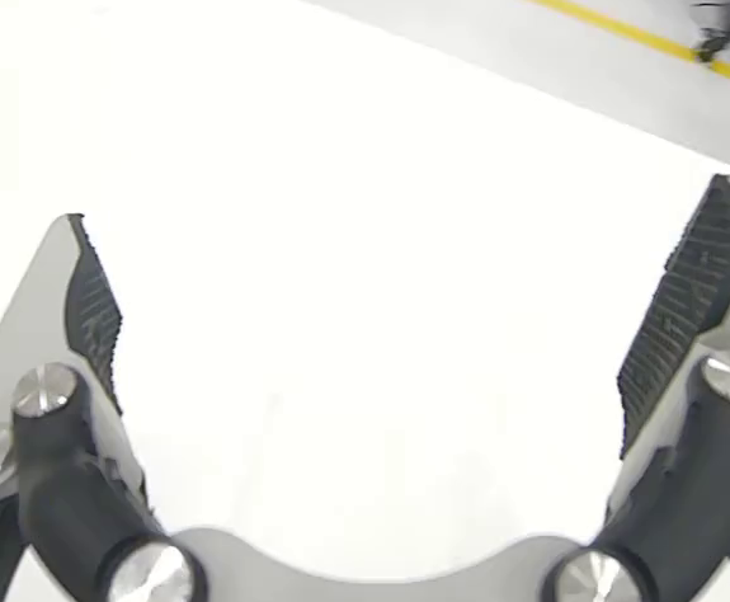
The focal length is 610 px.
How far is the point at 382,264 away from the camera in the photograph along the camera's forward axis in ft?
1.07

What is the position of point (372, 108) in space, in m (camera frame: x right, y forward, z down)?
(0.010, 0.381, -0.123)

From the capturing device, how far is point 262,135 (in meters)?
0.35

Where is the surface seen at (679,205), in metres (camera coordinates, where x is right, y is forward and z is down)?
(0.209, 0.391, -0.062)

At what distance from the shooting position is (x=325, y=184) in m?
0.34

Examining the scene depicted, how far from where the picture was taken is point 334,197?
0.34 meters

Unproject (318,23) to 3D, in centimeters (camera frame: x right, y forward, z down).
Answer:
(-2.8, 40.8, -19.6)

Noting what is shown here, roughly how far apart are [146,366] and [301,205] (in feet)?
0.39

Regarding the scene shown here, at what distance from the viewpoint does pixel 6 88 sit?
1.083ft

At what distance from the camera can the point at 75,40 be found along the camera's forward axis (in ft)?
1.17

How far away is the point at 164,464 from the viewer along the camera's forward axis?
26.3 cm

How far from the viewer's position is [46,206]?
0.990ft

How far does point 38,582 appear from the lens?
23.7cm
